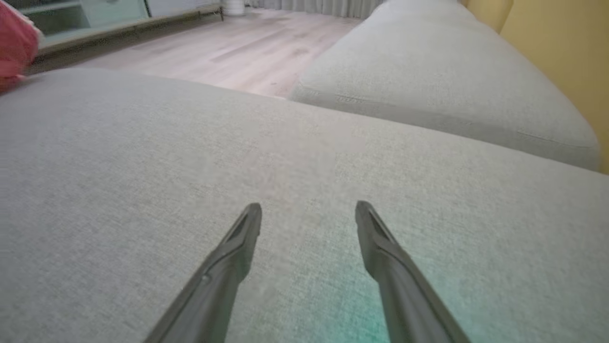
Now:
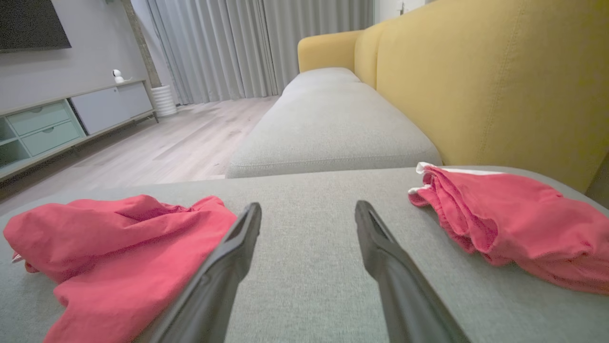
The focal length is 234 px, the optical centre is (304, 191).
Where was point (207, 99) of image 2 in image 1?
[279, 5]
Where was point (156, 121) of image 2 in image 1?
[221, 18]
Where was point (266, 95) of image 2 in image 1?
[346, 15]
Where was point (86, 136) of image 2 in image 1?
[149, 18]
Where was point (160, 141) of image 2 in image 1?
[221, 42]
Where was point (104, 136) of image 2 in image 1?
[167, 23]
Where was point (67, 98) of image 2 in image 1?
out of view
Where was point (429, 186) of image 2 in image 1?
out of view
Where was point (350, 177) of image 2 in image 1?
[503, 158]
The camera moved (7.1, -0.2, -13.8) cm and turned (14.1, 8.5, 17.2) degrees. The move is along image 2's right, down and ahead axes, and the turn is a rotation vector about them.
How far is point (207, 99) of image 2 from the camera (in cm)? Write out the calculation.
In image 1: (279, 5)
Lens distortion: small
Without the rotation = (279, 5) rotated by (-14.1, -8.5, -17.2) degrees = (208, 97)
Shift in y = 97 - 99 = -2 px, too small to triangulate
Estimated depth ≈ 364.3 cm
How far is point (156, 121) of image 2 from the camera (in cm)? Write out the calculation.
In image 1: (221, 18)
Lens distortion: small
Without the rotation = (221, 18) rotated by (-14.1, -8.5, -17.2) degrees = (155, 119)
Shift in y = 119 - 121 = -2 px, too small to triangulate
Estimated depth ≈ 277.8 cm
